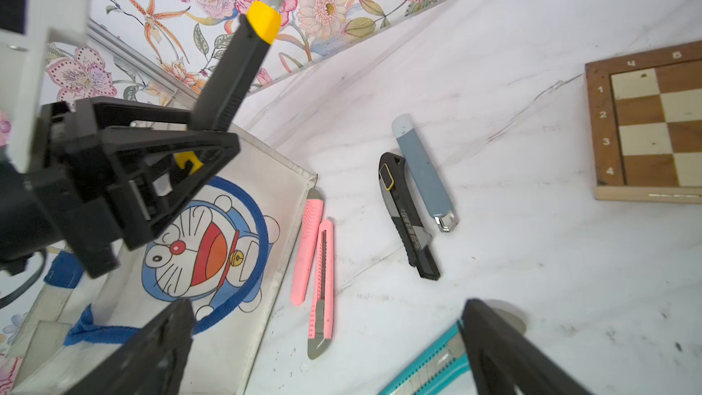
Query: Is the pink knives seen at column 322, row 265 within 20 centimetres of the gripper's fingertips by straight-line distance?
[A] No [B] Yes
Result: [A]
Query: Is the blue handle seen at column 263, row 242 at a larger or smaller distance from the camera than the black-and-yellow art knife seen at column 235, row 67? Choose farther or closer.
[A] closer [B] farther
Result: [B]
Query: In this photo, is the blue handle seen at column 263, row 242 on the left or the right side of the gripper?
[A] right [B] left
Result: [B]
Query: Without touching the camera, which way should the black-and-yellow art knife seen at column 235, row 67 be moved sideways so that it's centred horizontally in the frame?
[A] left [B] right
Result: [B]
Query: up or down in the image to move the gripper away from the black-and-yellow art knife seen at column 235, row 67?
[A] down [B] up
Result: [A]
